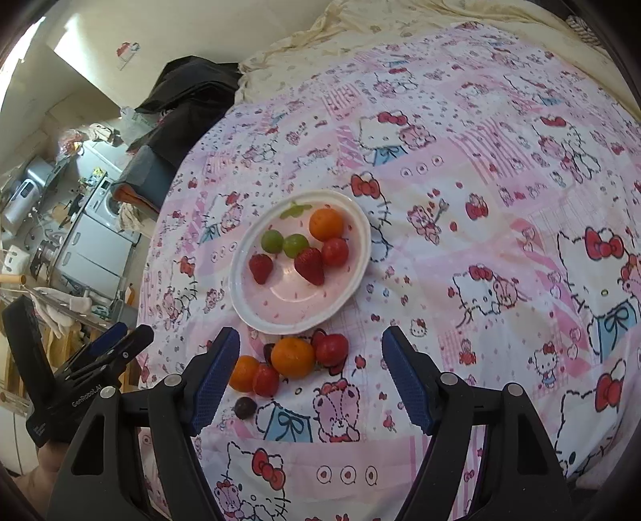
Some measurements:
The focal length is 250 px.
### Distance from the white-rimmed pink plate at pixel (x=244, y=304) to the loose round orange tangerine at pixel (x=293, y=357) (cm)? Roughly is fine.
11 cm

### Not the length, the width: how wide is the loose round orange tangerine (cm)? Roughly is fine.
4 cm

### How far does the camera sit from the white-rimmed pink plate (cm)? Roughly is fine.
31 cm

